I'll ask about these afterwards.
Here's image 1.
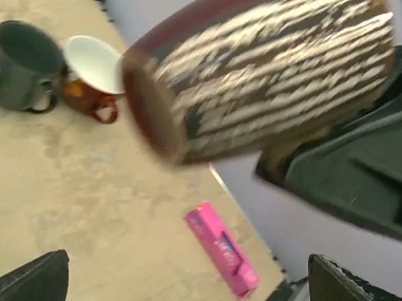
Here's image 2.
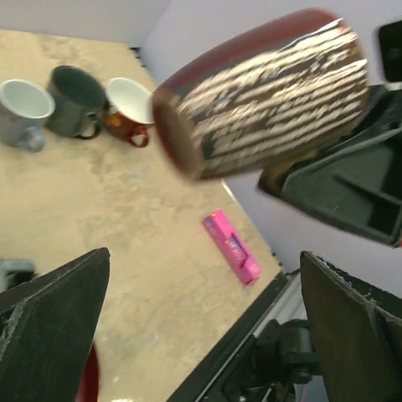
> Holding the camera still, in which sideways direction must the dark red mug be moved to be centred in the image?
left
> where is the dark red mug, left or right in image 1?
right
